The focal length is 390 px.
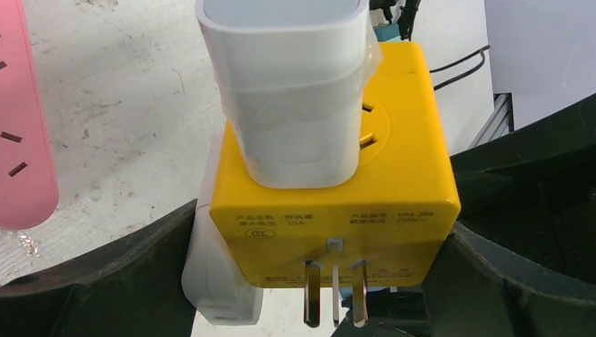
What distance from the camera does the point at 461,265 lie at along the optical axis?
0.093 meters

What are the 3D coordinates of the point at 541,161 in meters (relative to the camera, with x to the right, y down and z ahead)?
(0.100, -0.003, 0.153)

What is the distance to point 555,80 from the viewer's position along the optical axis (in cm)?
67.5

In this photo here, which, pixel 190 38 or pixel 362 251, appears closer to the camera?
pixel 362 251

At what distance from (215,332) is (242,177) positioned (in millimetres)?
234

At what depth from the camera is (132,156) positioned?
0.238m

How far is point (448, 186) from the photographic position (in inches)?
3.67

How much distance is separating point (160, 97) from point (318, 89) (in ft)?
0.648

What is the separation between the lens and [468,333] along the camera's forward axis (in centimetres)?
8.7

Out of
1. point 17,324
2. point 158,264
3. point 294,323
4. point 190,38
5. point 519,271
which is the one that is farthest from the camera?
point 294,323

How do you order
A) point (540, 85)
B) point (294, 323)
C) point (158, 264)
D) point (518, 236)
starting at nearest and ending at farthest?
point (158, 264) < point (518, 236) < point (294, 323) < point (540, 85)

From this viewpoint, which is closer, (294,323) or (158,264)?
(158,264)

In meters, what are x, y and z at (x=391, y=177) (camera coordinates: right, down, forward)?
(0.023, 0.002, 0.095)

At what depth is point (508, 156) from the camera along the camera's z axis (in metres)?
0.159

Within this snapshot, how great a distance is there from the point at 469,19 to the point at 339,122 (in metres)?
0.601

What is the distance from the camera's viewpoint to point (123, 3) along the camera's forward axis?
22.5 centimetres

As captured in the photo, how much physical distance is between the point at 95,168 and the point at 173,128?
52 mm

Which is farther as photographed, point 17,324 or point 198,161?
point 198,161

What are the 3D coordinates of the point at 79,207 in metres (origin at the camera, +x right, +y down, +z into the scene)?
(-0.119, 0.021, 0.221)

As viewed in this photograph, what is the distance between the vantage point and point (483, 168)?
0.162 metres

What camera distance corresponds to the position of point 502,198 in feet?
0.573

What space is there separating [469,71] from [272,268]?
58.0cm

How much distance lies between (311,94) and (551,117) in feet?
0.439
